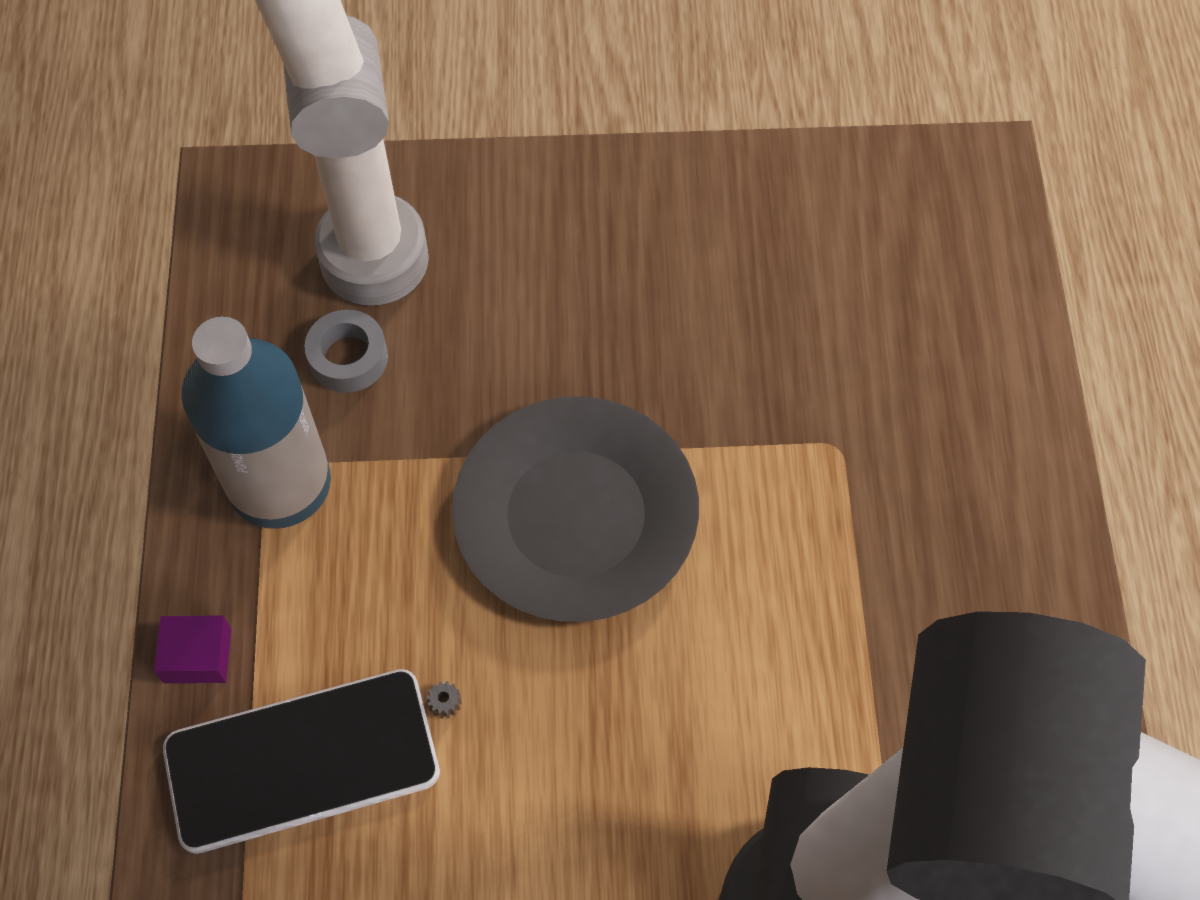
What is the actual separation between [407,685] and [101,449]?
993 mm

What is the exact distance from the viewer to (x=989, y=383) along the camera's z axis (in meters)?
1.088

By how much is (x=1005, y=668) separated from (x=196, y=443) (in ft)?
2.092

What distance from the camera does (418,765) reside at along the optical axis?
38.00 inches

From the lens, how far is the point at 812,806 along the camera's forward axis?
0.813 m

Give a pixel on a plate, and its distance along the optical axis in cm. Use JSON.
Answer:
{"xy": [575, 509], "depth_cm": 104.2}

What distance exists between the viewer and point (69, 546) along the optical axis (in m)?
1.808

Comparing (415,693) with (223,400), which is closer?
(223,400)

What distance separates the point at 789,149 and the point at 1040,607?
0.376 metres

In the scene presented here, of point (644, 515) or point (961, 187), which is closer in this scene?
point (644, 515)

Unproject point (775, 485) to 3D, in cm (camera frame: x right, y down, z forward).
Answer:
(11.3, 2.3, 105.4)

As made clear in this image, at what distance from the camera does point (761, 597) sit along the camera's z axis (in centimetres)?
102.0

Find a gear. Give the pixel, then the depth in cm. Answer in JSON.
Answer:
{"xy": [440, 694], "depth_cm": 98.5}

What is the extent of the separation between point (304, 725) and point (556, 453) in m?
0.235

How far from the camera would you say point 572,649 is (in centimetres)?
100.5

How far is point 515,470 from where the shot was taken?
105.2 cm

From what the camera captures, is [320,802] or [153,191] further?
[153,191]

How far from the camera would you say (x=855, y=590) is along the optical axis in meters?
1.022

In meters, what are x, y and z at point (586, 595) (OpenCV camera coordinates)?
(-0.008, 0.090, 1.009)
